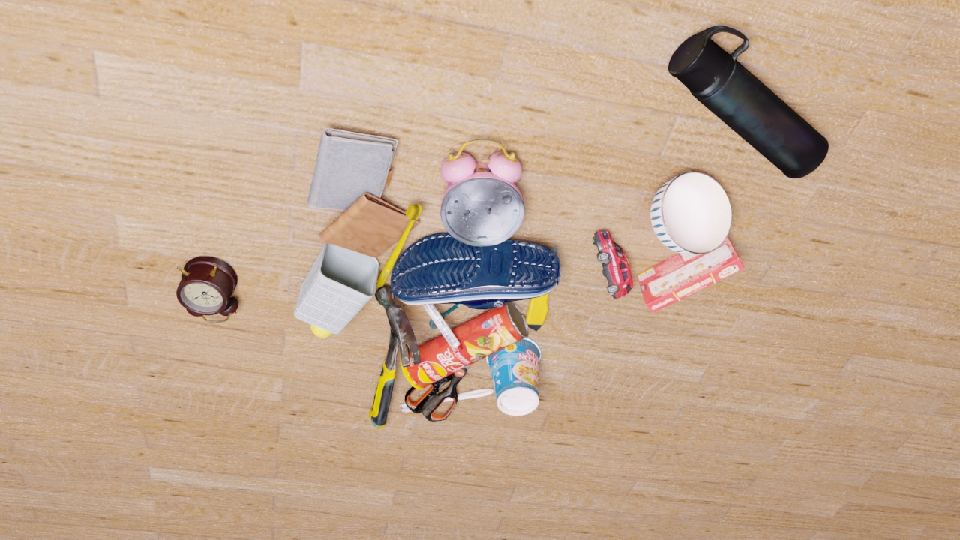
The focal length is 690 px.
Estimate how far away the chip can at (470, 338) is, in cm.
114.5
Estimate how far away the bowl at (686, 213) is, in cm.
98.2
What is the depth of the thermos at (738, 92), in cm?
88.2
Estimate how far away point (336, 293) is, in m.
1.004
